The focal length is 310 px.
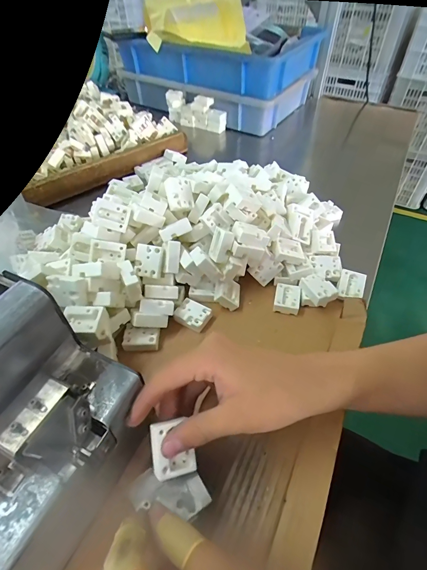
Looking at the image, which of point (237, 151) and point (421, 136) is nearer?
point (237, 151)

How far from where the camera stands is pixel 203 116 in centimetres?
72.2

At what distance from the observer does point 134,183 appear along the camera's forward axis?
0.566 m

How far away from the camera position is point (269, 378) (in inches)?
8.76

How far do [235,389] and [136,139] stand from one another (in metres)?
0.525

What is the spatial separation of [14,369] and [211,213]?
247mm

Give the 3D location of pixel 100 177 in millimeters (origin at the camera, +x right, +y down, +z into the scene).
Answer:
(-201, -191, 553)

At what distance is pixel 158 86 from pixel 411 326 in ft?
5.005

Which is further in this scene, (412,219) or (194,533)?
(412,219)

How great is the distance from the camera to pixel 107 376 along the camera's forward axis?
0.743 feet

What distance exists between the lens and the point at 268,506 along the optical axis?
0.237 m

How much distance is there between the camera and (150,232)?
0.360m

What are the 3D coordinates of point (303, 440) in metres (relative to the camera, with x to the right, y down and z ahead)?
(0.077, 0.132, 0.266)

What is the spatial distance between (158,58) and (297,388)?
2.544 ft

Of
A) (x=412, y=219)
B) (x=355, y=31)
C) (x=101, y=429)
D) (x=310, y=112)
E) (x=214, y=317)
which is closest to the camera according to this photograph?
(x=101, y=429)

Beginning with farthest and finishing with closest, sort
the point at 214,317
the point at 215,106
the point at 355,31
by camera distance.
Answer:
the point at 355,31, the point at 215,106, the point at 214,317

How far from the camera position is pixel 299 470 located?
9.89 inches

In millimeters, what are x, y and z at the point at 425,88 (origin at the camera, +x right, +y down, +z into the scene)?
(852, -790, 1252)

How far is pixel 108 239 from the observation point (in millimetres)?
341

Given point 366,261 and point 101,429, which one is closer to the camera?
point 101,429

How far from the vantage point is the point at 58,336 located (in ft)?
0.715

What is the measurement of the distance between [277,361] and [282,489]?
0.340 ft

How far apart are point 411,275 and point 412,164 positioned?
670 mm
